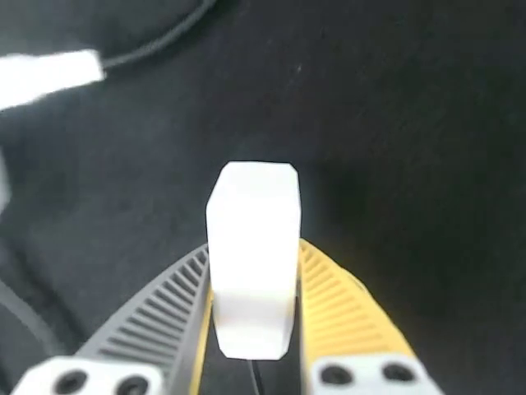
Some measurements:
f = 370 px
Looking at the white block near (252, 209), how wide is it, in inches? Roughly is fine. 1 inch
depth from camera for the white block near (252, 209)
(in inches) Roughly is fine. 4 inches
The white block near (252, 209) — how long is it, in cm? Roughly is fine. 6 centimetres
